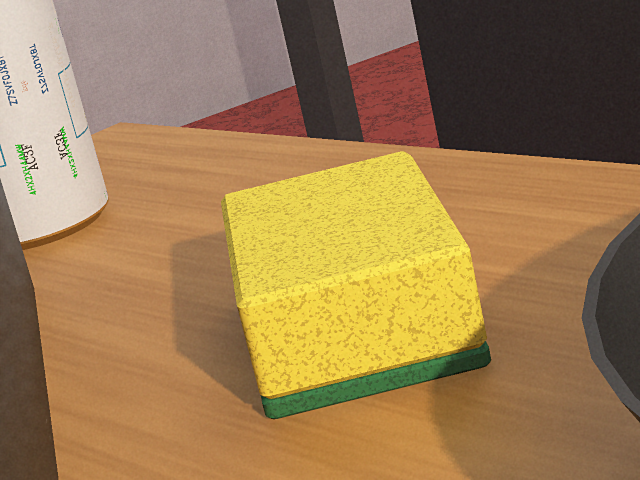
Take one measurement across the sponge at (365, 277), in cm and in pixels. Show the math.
Physical size ≈ 6.5 cm
Edges: (238, 309), (469, 252)
Size in pixels = √((469 − 238)² + (309 − 252)²) = 238 px
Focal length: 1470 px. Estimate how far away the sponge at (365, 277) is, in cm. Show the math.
Depth = focal length × physical size / size in pixels = 1470 × 6.5 / 238 = 40.1 cm
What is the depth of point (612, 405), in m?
0.380
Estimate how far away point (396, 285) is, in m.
0.404
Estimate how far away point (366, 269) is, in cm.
40.4
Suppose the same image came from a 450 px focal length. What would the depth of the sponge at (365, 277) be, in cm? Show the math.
Depth = focal length × physical size / size in pixels = 450 × 6.5 / 238 = 12.3 cm
